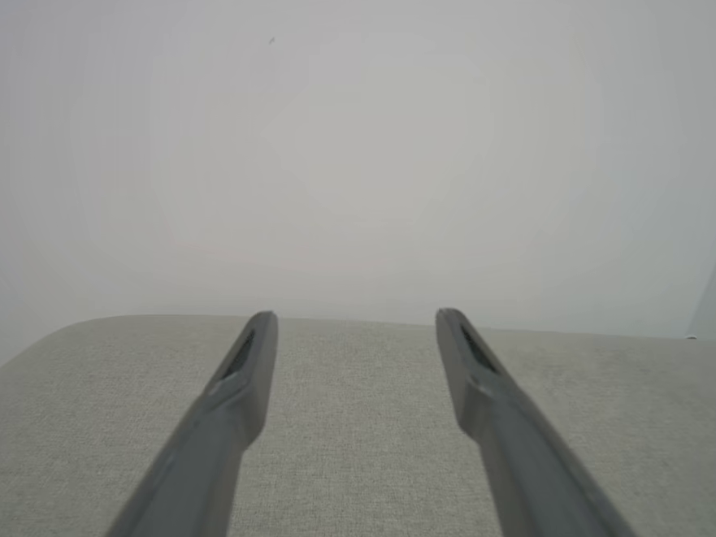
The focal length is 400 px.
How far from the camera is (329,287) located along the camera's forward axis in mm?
657

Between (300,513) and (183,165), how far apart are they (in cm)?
50.1

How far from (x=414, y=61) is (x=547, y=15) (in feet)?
0.634

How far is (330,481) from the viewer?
0.269m

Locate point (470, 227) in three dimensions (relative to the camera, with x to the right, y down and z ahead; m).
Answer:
(0.182, -0.067, 0.648)

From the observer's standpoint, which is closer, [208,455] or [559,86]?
[208,455]

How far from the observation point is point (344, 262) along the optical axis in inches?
25.47

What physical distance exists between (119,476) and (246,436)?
25.9 centimetres

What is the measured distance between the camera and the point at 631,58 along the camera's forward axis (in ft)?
1.908

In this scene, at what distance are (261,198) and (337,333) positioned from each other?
25.3cm

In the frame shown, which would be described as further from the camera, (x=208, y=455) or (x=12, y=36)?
(x=12, y=36)

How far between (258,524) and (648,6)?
78.0 centimetres

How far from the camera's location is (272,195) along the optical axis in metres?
0.605

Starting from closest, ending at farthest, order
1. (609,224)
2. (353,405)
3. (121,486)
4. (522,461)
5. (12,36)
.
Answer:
(522,461)
(121,486)
(353,405)
(12,36)
(609,224)

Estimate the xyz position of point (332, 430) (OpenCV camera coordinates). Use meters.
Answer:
(-0.020, 0.130, 0.313)

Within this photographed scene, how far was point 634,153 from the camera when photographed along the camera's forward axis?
63.0 cm

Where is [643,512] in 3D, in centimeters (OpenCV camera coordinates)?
(19.7, 16.8, 25.5)

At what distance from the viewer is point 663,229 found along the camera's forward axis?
677 millimetres

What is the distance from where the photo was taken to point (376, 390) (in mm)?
364

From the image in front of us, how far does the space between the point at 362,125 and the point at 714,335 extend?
0.886 metres

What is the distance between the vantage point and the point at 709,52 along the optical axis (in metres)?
0.586

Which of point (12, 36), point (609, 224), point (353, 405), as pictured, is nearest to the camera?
point (353, 405)

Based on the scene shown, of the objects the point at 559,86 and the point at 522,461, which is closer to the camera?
the point at 522,461
